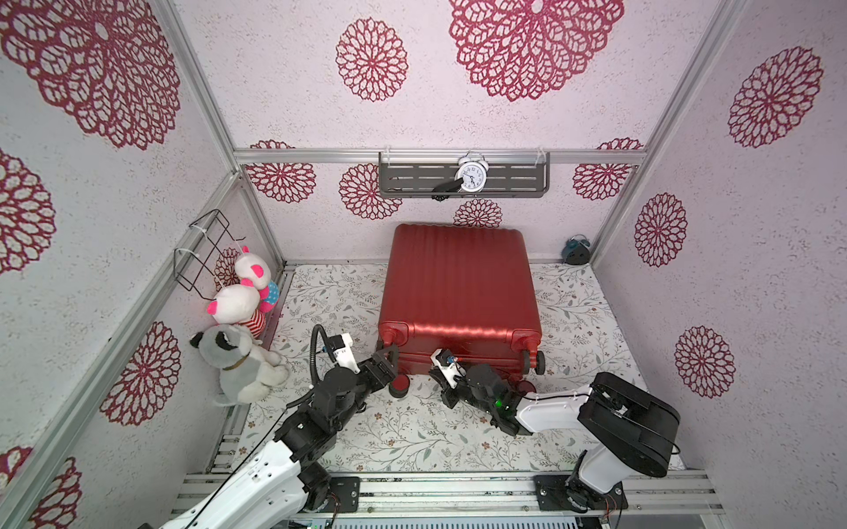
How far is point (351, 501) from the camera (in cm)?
74.9
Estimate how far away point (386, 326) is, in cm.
77.6
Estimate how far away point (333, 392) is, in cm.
54.9
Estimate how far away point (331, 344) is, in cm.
66.8
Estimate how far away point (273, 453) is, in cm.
52.9
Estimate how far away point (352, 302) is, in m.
1.123
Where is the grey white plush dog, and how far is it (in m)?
(244, 363), 0.845 m
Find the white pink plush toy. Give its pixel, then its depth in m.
(253, 271), 0.937 m
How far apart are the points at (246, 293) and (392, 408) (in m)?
0.502
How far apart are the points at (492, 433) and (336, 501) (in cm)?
40.5
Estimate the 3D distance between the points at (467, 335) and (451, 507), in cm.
39.1
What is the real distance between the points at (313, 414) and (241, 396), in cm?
39.4
